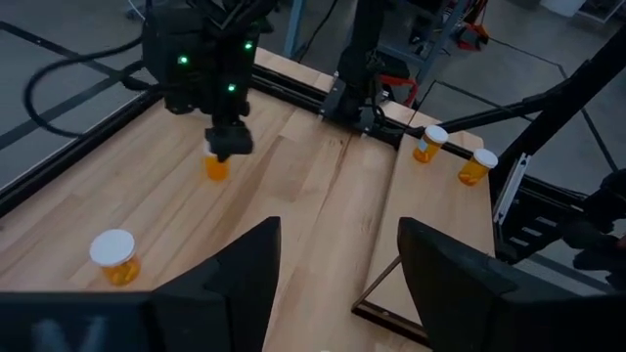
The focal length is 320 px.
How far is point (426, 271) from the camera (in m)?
0.09
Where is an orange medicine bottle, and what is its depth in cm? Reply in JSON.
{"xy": [435, 135], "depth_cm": 60.9}
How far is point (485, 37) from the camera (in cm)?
405.4
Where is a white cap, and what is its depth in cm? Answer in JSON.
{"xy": [111, 250], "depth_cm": 36.1}
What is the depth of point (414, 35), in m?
3.17
